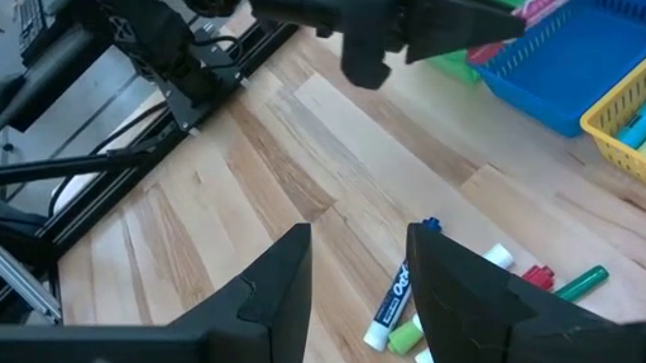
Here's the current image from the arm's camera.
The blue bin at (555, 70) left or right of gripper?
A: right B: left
A
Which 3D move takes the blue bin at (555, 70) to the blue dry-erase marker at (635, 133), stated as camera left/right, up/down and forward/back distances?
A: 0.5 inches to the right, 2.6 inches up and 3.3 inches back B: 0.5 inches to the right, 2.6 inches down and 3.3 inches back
B
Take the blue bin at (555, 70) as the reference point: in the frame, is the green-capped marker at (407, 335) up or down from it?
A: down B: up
A
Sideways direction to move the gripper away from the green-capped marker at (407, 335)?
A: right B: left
B
